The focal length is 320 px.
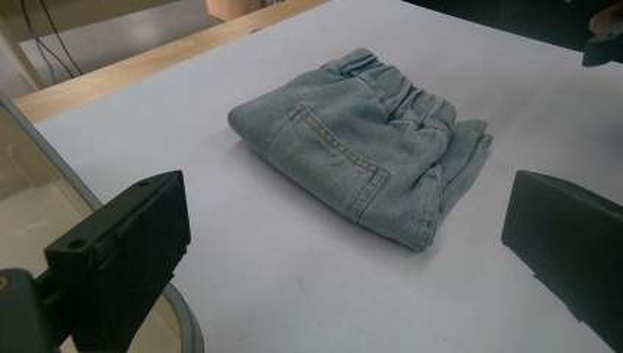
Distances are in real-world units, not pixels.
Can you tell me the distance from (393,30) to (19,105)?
51.3 cm

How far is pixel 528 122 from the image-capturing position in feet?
1.146

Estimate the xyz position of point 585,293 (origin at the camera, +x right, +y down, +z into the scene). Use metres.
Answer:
(0.060, 0.025, 0.069)

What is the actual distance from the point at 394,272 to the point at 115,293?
0.197 metres

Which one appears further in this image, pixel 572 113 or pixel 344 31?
pixel 344 31

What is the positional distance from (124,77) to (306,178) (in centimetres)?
33.5

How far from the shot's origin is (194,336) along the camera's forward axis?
0.381 feet

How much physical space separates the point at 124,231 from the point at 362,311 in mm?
179

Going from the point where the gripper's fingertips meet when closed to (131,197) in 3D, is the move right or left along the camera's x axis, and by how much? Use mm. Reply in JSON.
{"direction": "left", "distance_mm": 52}

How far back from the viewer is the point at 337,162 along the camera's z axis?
243mm

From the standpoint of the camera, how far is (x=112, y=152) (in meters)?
0.302

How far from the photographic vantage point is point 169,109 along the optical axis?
1.143 ft

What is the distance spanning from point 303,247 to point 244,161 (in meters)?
0.106

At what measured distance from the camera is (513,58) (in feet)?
1.469

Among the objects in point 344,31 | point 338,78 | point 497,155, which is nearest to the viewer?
point 338,78

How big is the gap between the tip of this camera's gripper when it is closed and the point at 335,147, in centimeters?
13.8

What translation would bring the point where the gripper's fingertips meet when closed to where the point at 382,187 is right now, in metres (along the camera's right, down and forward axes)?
(0.042, 0.006, 0.124)

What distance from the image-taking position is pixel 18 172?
253 millimetres

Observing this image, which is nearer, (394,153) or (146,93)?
(394,153)

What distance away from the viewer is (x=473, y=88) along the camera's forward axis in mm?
392

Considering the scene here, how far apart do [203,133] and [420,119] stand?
0.689 feet

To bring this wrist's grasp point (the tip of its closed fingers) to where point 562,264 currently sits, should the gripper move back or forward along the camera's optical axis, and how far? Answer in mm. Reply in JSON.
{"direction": "back", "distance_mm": 37}

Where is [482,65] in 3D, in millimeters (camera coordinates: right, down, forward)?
(234, -152, 433)

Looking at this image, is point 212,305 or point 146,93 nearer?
point 212,305

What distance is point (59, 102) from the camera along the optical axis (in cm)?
38.5

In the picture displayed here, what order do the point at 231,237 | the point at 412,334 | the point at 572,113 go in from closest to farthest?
the point at 412,334 → the point at 231,237 → the point at 572,113

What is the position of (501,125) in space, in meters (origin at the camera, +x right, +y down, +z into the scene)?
(0.207, -0.055, 0.345)
